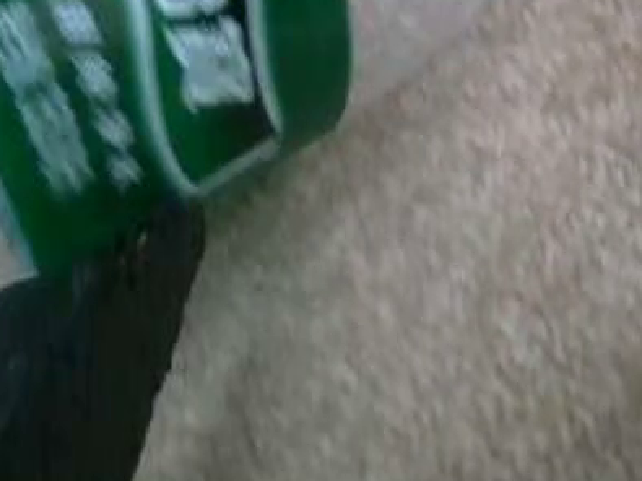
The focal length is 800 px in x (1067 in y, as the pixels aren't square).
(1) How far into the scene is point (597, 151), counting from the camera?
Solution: 16.3 centimeters
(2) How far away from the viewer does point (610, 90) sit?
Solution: 16.9 centimeters
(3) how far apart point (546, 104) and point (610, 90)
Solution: 1.5 centimeters
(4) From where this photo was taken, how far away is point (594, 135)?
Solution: 16.5 centimeters
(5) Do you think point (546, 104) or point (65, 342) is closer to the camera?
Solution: Point (65, 342)
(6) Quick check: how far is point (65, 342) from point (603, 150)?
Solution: 11.5 centimeters
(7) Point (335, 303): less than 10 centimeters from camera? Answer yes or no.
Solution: No
